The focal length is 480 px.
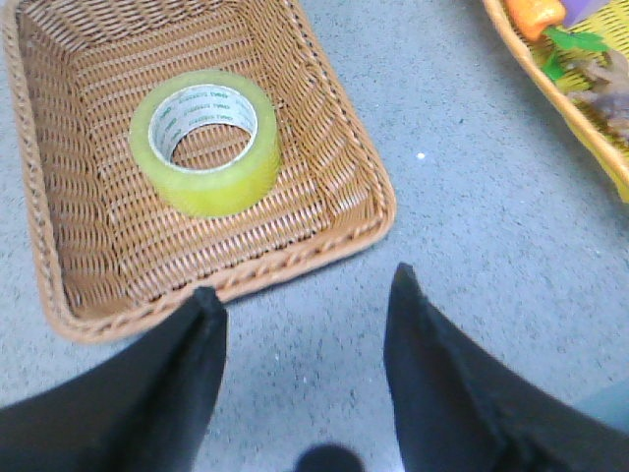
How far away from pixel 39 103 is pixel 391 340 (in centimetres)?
38.2

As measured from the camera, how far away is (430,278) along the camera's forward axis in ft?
1.232

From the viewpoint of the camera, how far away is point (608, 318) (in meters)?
0.359

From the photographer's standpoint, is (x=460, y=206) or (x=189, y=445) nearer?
(x=189, y=445)

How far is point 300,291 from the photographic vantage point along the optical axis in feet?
1.221

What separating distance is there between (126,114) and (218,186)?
0.153m

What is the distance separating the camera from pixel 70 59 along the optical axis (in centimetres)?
45.6

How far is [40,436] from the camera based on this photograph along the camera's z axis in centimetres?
6.0

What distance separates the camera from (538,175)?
1.352 ft

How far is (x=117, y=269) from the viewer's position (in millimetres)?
368

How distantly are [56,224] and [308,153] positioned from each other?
196mm

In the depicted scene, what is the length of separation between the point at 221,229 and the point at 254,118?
9.1cm

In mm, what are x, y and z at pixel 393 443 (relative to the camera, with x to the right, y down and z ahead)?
(53, 154, 326)

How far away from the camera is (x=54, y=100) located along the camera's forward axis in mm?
410

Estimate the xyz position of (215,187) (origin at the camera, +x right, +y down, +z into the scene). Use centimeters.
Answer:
(-7.0, -1.9, 34.1)

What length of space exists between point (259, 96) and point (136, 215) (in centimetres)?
13.9

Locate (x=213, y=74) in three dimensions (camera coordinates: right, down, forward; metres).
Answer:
(-0.080, -0.111, 0.383)

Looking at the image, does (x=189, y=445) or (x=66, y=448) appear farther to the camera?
(x=189, y=445)

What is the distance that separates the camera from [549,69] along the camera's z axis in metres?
0.422

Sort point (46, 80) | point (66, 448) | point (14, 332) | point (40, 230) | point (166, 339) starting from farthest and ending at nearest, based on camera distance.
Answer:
point (46, 80) > point (14, 332) > point (40, 230) > point (166, 339) > point (66, 448)

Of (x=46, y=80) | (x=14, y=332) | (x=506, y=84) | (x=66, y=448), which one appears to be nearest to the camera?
(x=66, y=448)

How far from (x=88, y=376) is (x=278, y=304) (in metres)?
0.295

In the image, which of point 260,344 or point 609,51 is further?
point 609,51
